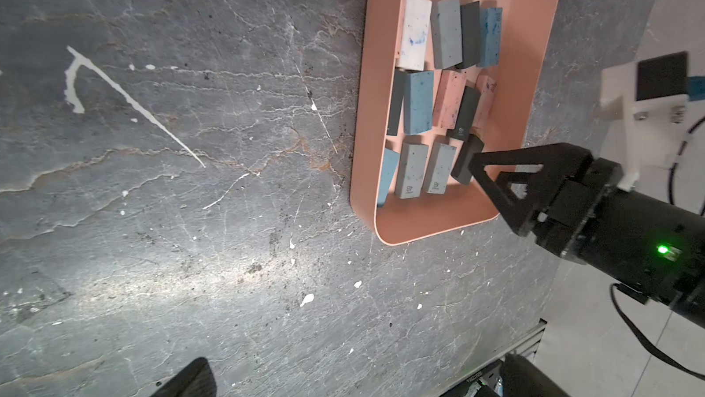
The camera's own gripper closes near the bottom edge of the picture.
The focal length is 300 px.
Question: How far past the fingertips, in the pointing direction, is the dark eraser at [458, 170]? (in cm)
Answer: 21.1 cm

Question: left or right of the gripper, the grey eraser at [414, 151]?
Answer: right

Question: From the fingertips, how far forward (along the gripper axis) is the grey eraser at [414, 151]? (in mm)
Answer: 179 mm

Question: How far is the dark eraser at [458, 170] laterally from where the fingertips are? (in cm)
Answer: 9.7 cm to the right

